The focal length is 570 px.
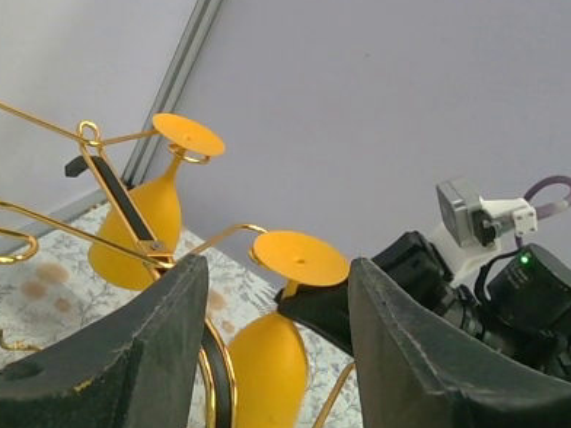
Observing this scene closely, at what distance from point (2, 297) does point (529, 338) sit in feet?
1.806

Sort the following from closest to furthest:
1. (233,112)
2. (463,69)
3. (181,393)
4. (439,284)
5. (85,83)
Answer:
(181,393), (439,284), (85,83), (463,69), (233,112)

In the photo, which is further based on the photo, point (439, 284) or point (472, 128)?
point (472, 128)

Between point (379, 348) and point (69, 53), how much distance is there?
24.50 inches

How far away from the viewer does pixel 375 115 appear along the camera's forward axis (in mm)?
856

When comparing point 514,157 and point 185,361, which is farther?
point 514,157

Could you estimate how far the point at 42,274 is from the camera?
2.300 feet

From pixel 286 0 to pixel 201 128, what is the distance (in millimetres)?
364

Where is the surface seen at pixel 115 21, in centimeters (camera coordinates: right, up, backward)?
(-20.7, 23.6, -68.1)

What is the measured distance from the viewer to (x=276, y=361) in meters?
0.444

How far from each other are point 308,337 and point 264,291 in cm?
10.0

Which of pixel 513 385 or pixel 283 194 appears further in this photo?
pixel 283 194

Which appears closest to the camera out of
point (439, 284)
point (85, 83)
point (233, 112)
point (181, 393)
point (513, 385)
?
point (513, 385)

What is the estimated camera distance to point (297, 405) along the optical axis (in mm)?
465

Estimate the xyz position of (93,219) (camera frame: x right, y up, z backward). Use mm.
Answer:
(-286, -7, -844)

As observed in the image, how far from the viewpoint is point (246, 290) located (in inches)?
34.56

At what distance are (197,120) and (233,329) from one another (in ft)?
1.184

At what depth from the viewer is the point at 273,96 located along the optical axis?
89.4 centimetres

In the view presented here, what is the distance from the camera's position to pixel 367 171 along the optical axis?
88.8 centimetres

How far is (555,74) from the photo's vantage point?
0.763 meters

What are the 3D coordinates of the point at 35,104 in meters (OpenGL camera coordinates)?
(-0.282, 0.124, -0.631)

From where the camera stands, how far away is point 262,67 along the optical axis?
883 mm

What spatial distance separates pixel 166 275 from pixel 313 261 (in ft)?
1.032
